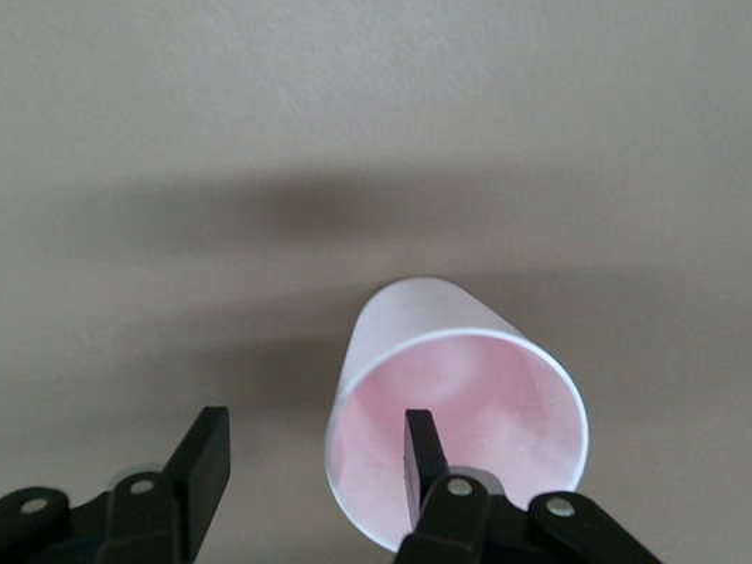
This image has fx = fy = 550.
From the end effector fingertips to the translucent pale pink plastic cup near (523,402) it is 7.7 centimeters.
